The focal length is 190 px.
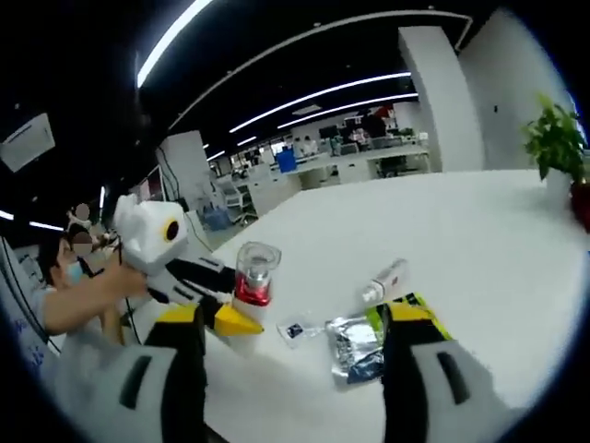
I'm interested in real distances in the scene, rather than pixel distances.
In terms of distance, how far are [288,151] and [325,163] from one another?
66.7 cm

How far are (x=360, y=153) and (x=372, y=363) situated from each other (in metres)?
3.16

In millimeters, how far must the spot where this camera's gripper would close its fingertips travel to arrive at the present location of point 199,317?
74

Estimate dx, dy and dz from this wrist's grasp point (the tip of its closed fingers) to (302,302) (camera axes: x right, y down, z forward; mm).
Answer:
(6, 91, 197)

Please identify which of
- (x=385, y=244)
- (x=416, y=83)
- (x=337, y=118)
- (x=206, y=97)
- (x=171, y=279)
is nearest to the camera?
(x=171, y=279)

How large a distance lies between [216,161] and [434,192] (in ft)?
18.55

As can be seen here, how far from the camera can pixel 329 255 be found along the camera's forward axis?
1.475 ft

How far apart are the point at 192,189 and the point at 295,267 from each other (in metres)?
4.42

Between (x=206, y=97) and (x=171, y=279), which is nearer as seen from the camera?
(x=171, y=279)

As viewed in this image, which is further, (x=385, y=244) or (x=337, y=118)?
(x=337, y=118)

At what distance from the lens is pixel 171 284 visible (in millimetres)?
166

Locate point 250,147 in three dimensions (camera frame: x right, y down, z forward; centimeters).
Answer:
(-127.4, -217.5, 537.5)

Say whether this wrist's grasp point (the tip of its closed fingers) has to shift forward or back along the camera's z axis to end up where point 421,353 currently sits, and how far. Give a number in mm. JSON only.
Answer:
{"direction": "back", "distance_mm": 76}

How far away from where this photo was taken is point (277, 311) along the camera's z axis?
0.32 m

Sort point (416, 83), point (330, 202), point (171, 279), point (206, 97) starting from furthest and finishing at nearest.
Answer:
1. point (206, 97)
2. point (416, 83)
3. point (330, 202)
4. point (171, 279)

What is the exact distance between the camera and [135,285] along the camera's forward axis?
0.16m

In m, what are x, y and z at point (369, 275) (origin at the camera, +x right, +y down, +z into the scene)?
(0.143, 0.103, 0.335)

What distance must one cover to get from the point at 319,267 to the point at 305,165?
9.300 feet

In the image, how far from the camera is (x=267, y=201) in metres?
3.07

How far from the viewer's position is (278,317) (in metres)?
0.30

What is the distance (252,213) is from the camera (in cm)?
366.3

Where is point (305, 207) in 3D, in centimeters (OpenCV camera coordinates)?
(5.6, -6.1, 88.5)

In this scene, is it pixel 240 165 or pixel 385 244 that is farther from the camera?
pixel 240 165

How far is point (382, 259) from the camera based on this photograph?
14.31 inches

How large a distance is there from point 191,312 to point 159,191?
65.8 centimetres

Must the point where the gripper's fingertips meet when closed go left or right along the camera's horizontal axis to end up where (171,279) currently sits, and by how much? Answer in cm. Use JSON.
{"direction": "left", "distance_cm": 14.2}

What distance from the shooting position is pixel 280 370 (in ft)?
0.66
